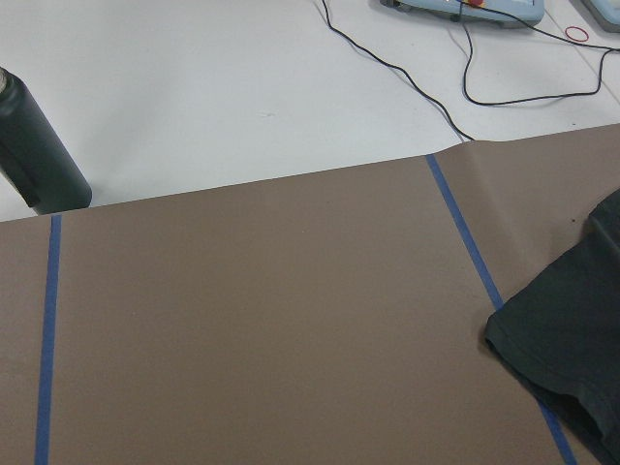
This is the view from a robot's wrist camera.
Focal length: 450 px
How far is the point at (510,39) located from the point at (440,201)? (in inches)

19.1

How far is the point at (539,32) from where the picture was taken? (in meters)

0.802

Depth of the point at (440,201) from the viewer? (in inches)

18.8

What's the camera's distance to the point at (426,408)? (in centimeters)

37.3

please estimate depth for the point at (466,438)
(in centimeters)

36.2

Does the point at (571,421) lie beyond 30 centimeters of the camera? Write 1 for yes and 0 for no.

1

